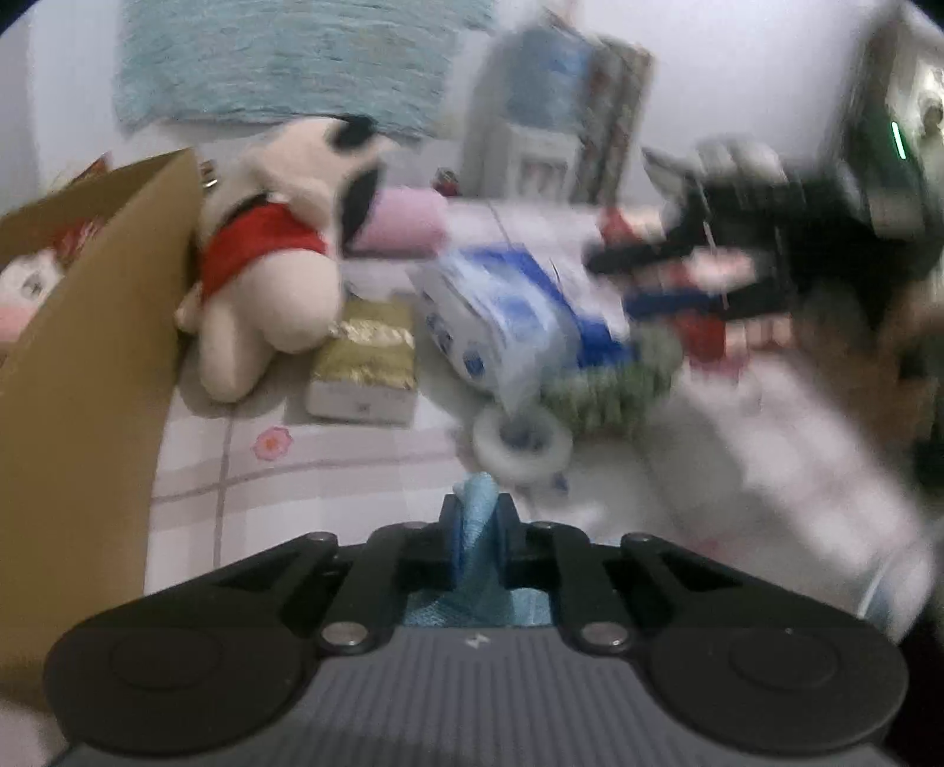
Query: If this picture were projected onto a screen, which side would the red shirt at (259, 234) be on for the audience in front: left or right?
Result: left
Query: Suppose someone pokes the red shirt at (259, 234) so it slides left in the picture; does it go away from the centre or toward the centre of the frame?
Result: away from the centre
